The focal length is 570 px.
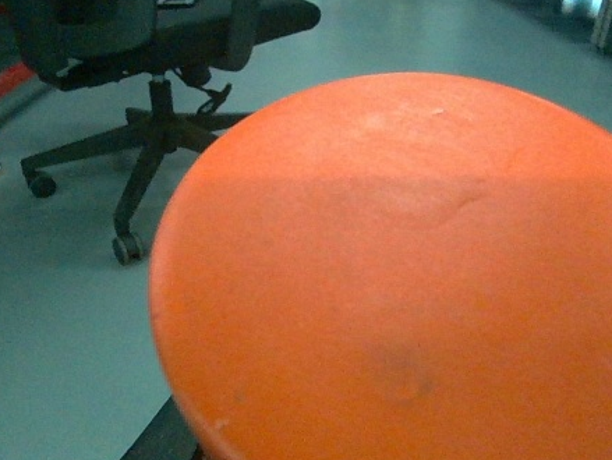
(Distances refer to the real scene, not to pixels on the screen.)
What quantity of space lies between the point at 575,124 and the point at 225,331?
0.054m

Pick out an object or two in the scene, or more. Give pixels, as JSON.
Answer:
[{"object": "large orange round-ended capacitor", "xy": [444, 308]}]

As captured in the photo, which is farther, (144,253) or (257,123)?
(144,253)

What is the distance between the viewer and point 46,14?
98.3 cm

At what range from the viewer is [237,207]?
0.243 feet

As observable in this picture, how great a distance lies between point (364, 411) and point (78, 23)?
1.129m

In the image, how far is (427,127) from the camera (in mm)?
75

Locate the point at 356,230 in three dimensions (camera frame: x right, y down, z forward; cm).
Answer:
(0.6, 0.0, 7.2)

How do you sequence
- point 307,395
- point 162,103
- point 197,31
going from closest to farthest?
point 307,395, point 197,31, point 162,103

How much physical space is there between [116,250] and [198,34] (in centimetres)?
43.6

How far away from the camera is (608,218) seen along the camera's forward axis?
7.0cm

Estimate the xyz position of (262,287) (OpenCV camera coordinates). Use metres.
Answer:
(-0.005, 0.007, 0.069)

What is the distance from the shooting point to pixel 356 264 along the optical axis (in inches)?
2.75

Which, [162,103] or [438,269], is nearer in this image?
[438,269]

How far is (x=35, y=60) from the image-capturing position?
3.382 ft

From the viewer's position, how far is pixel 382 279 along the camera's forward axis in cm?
6.9

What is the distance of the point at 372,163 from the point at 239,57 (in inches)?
41.09

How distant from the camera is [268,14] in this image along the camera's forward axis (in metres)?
1.126
